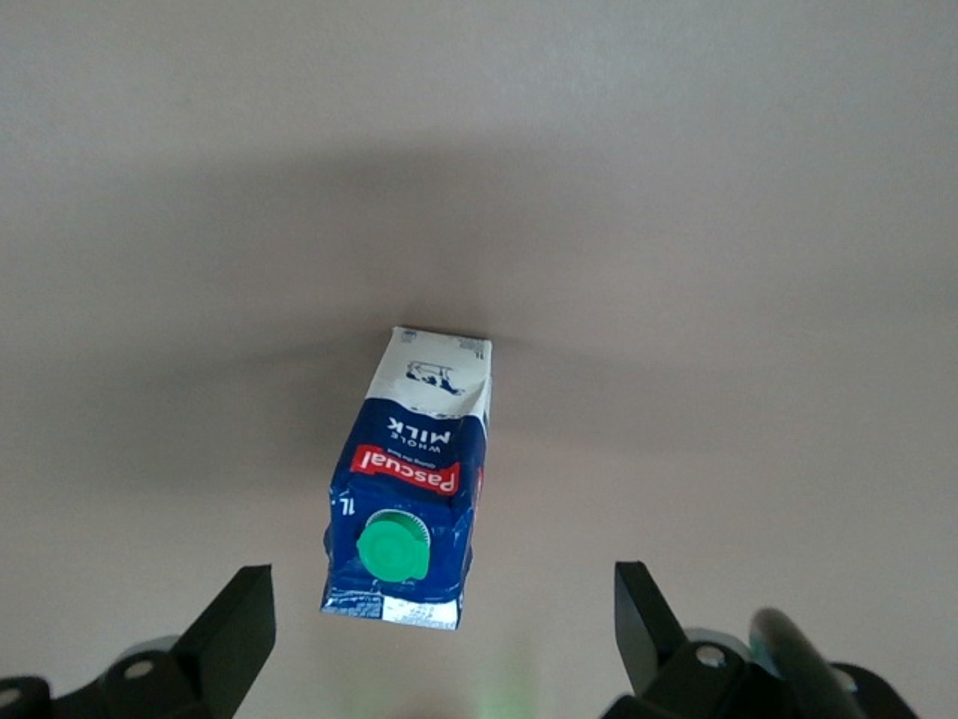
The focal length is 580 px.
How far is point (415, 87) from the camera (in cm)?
37.6
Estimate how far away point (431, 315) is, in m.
0.438
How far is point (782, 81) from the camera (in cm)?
37.1
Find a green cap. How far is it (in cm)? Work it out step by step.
Location: (394, 539)
Opposite edges: (358, 546), (428, 546)
Size in pixels = 428 - 358 = 70 px
Real size: about 3.4 cm
Depth = focal length * real size / size in pixels = 580 * 3.4 / 70 = 28.2 cm
